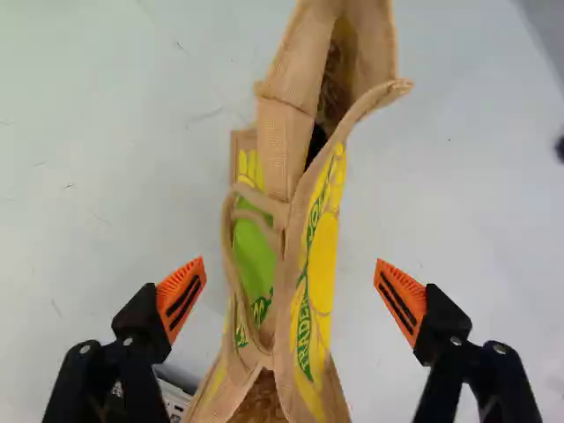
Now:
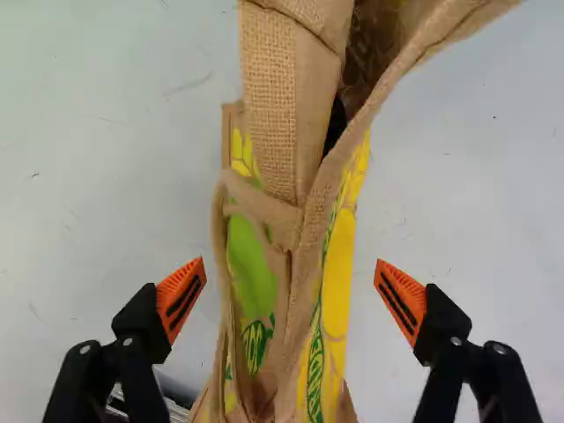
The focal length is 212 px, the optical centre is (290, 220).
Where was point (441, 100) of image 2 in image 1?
[404, 128]
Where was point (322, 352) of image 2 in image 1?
[309, 319]
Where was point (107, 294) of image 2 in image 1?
[126, 290]
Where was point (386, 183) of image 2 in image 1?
[364, 194]
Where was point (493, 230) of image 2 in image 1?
[455, 232]
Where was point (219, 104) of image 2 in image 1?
[229, 130]
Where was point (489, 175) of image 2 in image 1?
[448, 187]
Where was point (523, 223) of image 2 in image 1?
[480, 226]
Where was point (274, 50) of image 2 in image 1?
[274, 119]
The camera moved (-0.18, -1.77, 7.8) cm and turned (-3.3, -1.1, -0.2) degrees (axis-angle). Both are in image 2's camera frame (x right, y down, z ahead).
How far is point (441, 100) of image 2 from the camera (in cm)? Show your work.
Match in image 1: (404, 128)
Lens distortion: small
Without the rotation = (404, 128) rotated by (3.3, 1.1, 0.2) degrees = (413, 112)
Shift in x = 413 - 441 = -28 px
Pixels from centre = 413 - 290 = 123 px
Depth = (focal length * move right - pixels from centre * move ahead) / shift = (212 * (-0.18) - 123 * 7.8) / (-28) = (-38.16 - 959.4) / (-28) = -997.56 / (-28) = 35.6 cm
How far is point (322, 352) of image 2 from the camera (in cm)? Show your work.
Match in image 1: (309, 319)
Lens distortion: small
Without the rotation = (309, 319) rotated by (3.3, 1.1, 0.2) degrees = (312, 305)
Shift in y = 305 - 352 = -47 px
Pixels from centre = 305 - 220 = 85 px
Depth = (focal length * move down - pixels from centre * move ahead) / shift = (212 * (-1.77) - 85 * 7.8) / (-47) = (-375.24 - 663) / (-47) = -1038.24 / (-47) = 22.1 cm
